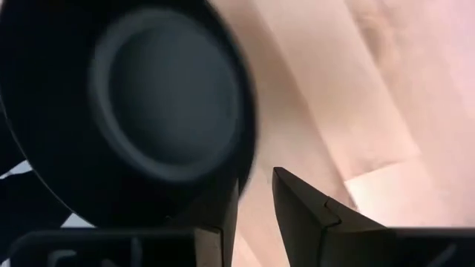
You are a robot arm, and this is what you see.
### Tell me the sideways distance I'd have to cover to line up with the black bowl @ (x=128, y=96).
left by 0.094 meters

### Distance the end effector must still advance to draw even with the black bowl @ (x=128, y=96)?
approximately 0.088 meters

